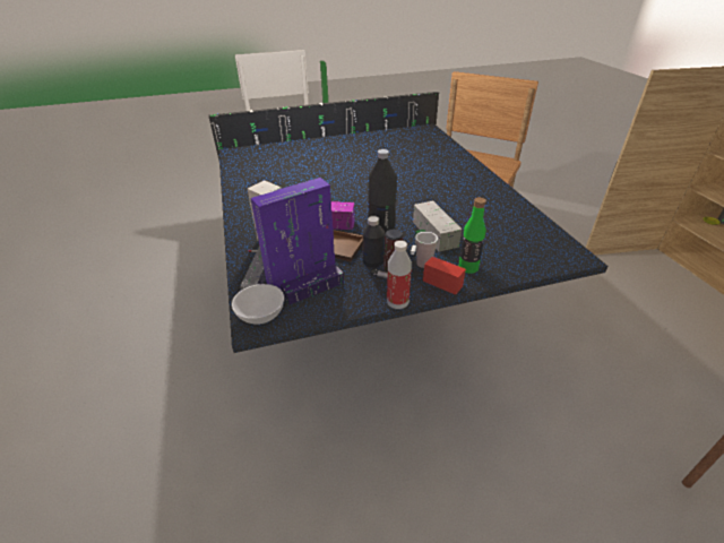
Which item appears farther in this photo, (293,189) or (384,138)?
(384,138)

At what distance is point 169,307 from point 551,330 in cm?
179.0

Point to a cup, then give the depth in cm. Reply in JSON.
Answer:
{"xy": [425, 249], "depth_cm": 127.3}

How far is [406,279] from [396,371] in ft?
2.447

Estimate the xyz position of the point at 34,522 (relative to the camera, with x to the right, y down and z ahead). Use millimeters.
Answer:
(-1008, 771, 1330)

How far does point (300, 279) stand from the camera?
1224mm

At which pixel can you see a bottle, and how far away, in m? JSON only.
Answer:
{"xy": [382, 191], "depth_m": 1.285}

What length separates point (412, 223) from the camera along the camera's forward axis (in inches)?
60.16

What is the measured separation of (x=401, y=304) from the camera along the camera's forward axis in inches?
46.25

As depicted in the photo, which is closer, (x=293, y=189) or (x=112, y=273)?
(x=293, y=189)

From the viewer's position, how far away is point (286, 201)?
3.602 ft

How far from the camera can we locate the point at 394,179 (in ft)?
4.197

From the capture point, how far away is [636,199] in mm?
2175

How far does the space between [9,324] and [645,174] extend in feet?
10.165

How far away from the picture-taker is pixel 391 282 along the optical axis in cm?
113.4

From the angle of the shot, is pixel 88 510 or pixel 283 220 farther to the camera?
pixel 88 510

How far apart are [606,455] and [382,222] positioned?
43.38 inches

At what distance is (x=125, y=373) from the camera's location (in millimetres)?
1776

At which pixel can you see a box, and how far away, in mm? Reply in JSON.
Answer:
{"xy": [294, 230], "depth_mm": 1158}

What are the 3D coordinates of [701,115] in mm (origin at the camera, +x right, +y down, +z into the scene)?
(1525, -698, 1938)
